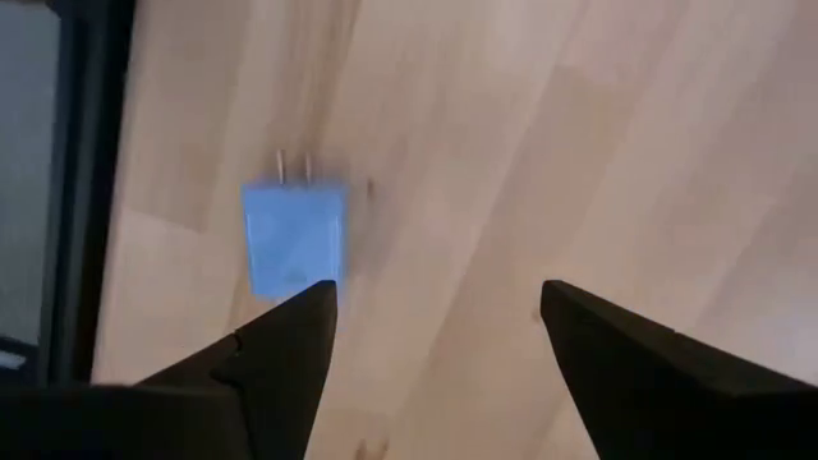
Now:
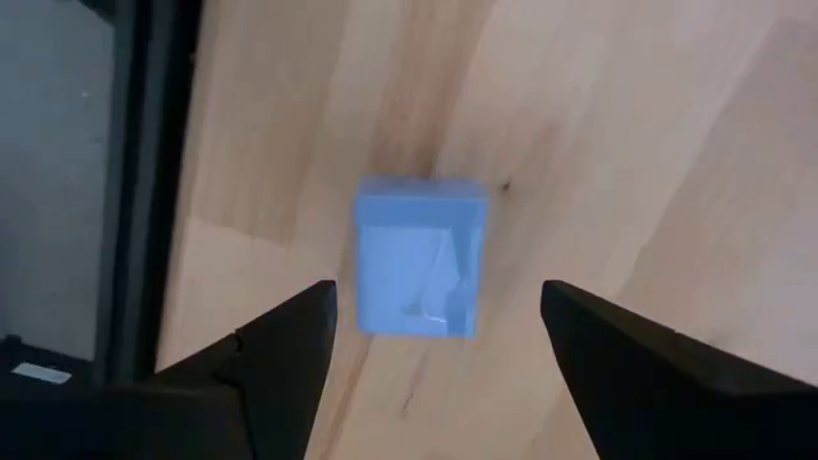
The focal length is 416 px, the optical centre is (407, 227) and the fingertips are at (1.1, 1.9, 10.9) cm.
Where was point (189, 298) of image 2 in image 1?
[122, 282]
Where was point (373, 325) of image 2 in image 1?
[259, 292]
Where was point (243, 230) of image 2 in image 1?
[165, 218]
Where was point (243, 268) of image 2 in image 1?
[166, 252]
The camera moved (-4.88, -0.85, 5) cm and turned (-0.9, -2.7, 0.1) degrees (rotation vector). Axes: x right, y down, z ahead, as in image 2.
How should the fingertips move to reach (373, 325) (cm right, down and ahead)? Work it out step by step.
Match in image 1: (259, 292)
Lens distortion: small
Without the rotation = (259, 292) rotated by (0.9, 2.7, -0.1) degrees = (281, 285)
Parallax in x = 281 − 373 = -92 px
Pixels from centre = 281 − 407 = -126 px
Depth = (focal length × move right − pixels from centre × move ahead) / parallax = (416 × (-4.88) − (-126) × 5) / (-92) = (-2030.08 − (-630)) / (-92) = -1400.08 / (-92) = 15.2 cm
Right of the camera = (x − centre x) × depth / focal length = (373 − 407) × 15.2 / 416 = -1.2 cm
Down from the camera = (y − centre y) × depth / focal length = (325 − 227) × 15.2 / 416 = 3.6 cm
Offset = (right, down, depth) − fingertips = (-1.2, 3.6, 15.2) − (1.1, 1.9, 10.9) = (-2.3, 1.7, 4.3) cm
Between the fingers? no
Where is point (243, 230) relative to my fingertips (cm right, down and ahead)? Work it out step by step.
Match in image 1: (165, 218)
Lens distortion: small
Without the rotation = (165, 218) rotated by (0.9, 2.7, -0.1) degrees = (190, 212)
Parallax in x = 190 − 243 = -53 px
Pixels from centre = 190 − 407 = -217 px
Depth = (focal length × move right − pixels from centre × move ahead) / parallax = (416 × (-4.88) − (-217) × 5) / (-53) = (-2030.08 − (-1085)) / (-53) = -945.08 / (-53) = 17.8 cm
Right of the camera = (x − centre x) × depth / focal length = (243 − 407) × 17.8 / 416 = -7.0 cm
Down from the camera = (y − centre y) × depth / focal length = (230 − 227) × 17.8 / 416 = 0.1 cm
Offset = (right, down, depth) − fingertips = (-7.0, 0.1, 17.8) − (1.1, 1.9, 10.9) = (-8.1, -1.8, 6.9) cm
Between the fingers? no
